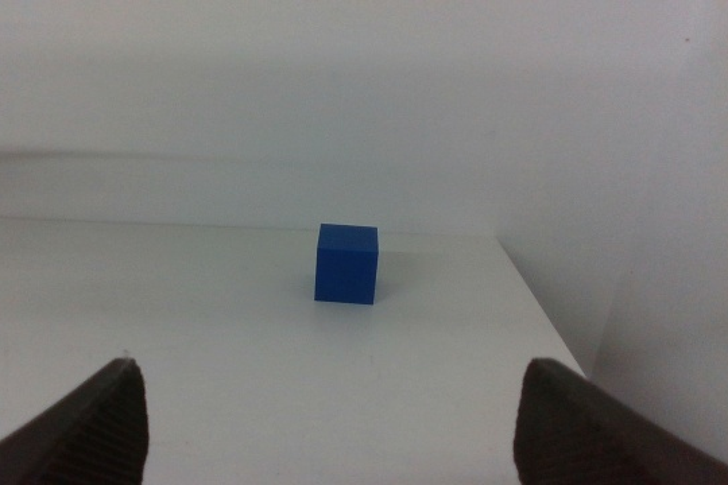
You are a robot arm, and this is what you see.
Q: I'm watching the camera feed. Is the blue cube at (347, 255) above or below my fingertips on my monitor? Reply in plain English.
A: The blue cube at (347, 255) appears above the fingertips in the photo.
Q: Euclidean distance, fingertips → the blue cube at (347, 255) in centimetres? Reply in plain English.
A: I'd put it at 37.7 centimeters.
